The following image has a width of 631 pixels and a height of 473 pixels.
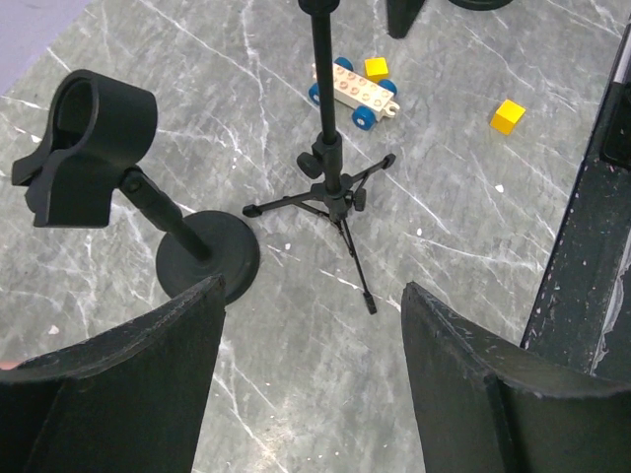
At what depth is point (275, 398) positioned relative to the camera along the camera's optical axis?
1.336 ft

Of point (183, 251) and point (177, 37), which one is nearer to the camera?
point (183, 251)

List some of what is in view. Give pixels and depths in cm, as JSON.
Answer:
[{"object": "empty clip", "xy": [96, 138], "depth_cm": 23.3}, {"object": "toy car", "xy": [352, 95], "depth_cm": 49.9}]

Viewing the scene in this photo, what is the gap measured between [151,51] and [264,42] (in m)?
0.156

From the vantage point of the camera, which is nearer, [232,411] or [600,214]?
[232,411]

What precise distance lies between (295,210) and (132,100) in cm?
25.3

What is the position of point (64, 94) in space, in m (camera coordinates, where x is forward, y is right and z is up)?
(0.245, -0.142, 0.081)

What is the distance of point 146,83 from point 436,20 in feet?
1.300

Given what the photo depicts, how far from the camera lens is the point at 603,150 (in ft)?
1.535

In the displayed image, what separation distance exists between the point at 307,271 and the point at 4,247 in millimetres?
348

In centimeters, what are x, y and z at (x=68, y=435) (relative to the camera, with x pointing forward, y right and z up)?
(6.1, -3.5, -2.8)

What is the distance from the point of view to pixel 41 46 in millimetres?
602

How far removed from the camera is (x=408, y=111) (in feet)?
1.698

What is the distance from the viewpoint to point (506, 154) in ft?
1.591

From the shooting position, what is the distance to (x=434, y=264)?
0.444m

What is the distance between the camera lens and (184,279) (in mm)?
443

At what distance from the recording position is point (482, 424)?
0.228ft

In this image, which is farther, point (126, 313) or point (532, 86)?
point (532, 86)
